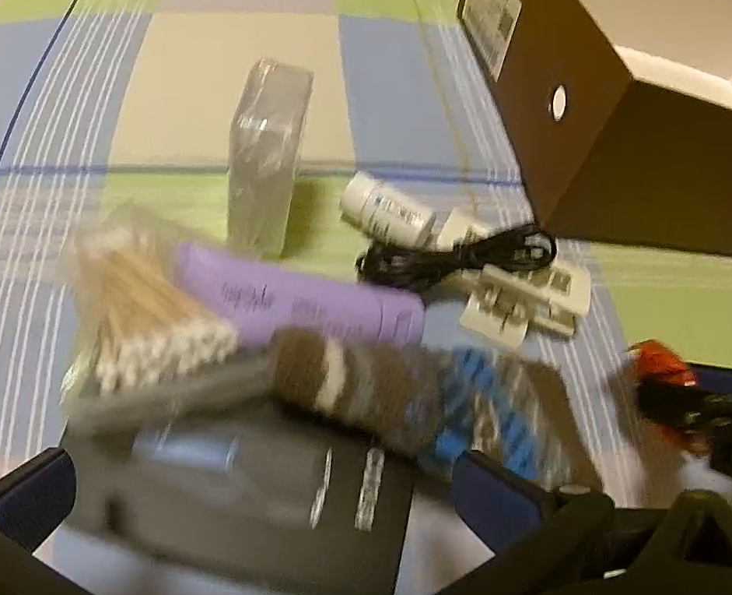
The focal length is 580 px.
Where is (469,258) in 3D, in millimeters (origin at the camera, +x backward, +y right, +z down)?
(-270, 49, -18)

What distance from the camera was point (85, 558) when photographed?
19.6 cm

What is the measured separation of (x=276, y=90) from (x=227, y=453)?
0.158 meters

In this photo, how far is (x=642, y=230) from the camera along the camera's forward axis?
34.0cm

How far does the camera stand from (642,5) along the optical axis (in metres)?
0.449

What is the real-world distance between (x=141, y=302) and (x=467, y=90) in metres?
0.299

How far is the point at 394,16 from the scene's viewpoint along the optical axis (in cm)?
44.1

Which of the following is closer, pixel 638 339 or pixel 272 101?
pixel 272 101

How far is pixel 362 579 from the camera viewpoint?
6.96 inches

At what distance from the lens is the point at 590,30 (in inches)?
10.51

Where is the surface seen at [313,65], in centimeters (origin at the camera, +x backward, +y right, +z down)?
(-38.5, -3.3, -16.3)

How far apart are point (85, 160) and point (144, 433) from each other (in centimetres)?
19.5

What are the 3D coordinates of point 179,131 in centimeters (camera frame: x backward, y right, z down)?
(-33.0, -11.1, -10.2)

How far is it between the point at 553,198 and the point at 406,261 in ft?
0.354

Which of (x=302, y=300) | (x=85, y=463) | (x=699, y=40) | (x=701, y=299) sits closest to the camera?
(x=85, y=463)

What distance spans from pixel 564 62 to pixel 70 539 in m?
0.340

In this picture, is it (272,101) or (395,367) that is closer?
(395,367)

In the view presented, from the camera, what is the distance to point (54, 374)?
0.236 m

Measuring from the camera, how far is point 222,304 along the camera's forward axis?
0.755 feet

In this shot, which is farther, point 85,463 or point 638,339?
point 638,339

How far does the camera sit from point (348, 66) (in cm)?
39.1

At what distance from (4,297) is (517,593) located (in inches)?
10.79

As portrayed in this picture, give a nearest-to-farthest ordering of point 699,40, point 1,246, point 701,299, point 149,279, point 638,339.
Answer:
1. point 149,279
2. point 1,246
3. point 638,339
4. point 701,299
5. point 699,40
